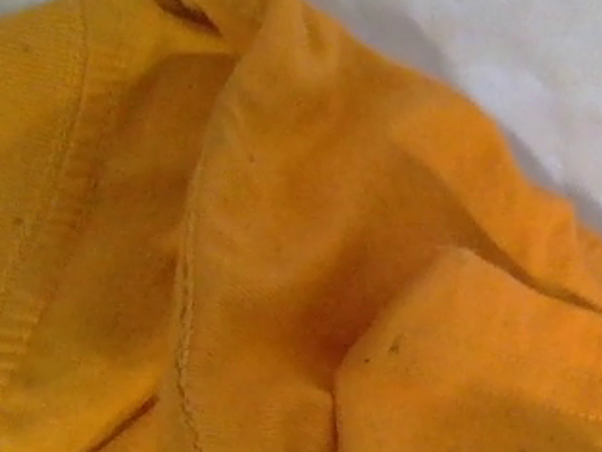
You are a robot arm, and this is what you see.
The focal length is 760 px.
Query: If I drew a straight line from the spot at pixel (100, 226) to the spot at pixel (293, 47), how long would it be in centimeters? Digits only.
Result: 4.8
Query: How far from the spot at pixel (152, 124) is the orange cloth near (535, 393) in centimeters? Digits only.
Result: 9.7
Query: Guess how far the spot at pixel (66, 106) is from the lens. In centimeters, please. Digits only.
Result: 14.0
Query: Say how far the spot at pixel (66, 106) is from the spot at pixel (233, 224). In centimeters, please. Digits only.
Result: 3.5
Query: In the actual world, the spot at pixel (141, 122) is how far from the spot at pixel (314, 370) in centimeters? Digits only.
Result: 5.7
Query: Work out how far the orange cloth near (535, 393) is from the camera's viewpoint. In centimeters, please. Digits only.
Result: 16.1
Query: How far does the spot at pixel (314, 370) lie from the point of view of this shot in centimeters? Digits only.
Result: 14.8
